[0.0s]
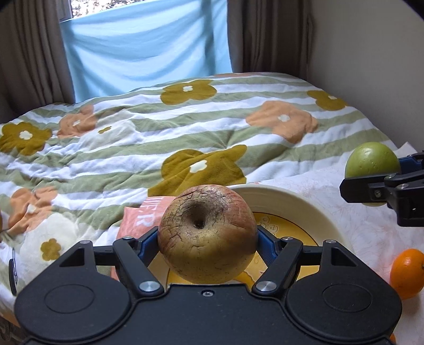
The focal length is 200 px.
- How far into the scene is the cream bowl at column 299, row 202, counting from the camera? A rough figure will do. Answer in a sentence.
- The cream bowl at column 299, row 202 sits about 19cm away.
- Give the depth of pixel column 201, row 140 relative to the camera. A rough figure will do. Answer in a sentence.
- It's 63cm away.
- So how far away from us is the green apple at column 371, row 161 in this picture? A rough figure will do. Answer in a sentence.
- The depth is 10cm.
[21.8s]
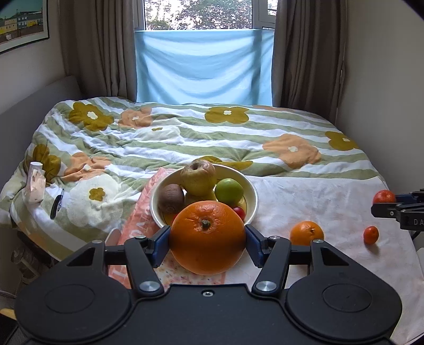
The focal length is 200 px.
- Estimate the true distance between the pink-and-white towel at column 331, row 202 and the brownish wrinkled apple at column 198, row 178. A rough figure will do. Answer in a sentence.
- They're about 30cm apart.
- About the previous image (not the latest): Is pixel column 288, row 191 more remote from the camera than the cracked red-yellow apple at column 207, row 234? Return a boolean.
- true
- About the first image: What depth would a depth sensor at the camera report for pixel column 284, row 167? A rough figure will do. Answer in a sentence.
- I'd estimate 53cm.
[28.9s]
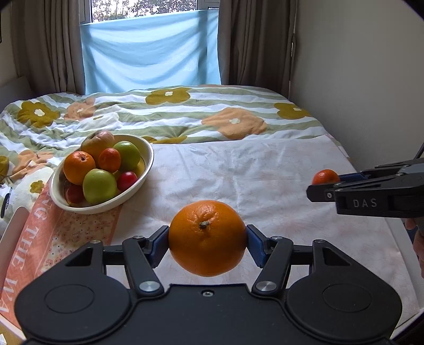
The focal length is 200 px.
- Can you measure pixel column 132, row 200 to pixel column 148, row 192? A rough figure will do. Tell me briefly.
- Just about 3cm.
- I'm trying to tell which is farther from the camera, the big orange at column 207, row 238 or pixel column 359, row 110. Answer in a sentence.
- Pixel column 359, row 110 is the more distant one.
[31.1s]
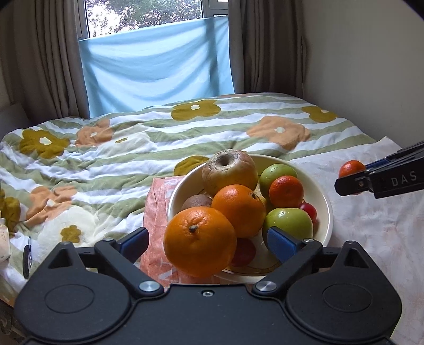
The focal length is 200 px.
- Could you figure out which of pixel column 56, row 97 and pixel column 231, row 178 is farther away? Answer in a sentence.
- Pixel column 56, row 97 is the farther one.
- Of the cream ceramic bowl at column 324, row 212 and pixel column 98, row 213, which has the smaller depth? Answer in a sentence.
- That would be the cream ceramic bowl at column 324, row 212.
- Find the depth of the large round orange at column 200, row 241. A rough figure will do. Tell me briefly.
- 14cm, roughly.
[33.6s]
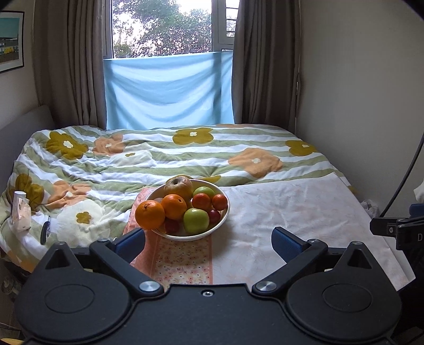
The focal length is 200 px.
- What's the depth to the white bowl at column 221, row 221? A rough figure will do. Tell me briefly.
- About 40cm.
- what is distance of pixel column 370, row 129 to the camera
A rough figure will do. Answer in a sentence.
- I'd say 77cm.
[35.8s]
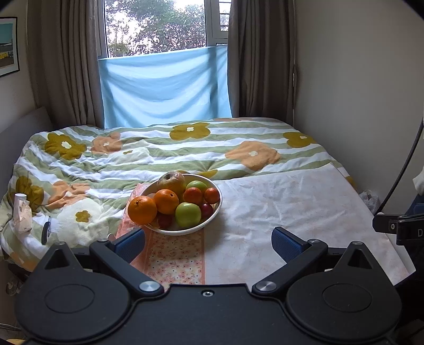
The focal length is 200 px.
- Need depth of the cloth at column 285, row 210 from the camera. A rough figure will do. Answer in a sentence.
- I'd say 45cm.
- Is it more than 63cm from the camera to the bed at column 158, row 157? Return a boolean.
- true
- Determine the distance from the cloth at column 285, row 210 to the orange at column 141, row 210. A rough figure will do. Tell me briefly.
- Estimated: 32cm.
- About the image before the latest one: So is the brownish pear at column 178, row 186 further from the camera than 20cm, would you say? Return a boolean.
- true
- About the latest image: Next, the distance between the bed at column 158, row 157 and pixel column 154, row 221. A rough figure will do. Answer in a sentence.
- They're about 69cm apart.
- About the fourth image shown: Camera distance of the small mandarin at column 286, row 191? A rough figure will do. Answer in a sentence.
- The camera is 20cm from the small mandarin at column 286, row 191.
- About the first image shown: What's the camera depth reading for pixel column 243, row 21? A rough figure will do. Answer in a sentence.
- It's roughly 93cm from the lens.
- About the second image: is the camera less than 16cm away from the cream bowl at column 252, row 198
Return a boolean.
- false
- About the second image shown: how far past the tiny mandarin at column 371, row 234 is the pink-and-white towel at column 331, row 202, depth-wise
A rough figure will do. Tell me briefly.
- 10cm.
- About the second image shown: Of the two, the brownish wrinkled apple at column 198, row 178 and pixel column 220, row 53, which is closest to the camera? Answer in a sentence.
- The brownish wrinkled apple at column 198, row 178 is in front.
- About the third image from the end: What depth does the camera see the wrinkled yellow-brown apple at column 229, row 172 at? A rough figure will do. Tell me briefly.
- Looks like 22cm.
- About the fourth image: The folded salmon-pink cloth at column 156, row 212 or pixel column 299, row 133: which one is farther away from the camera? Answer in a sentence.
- Pixel column 299, row 133 is more distant.
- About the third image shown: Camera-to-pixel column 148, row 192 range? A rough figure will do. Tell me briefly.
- 30cm.
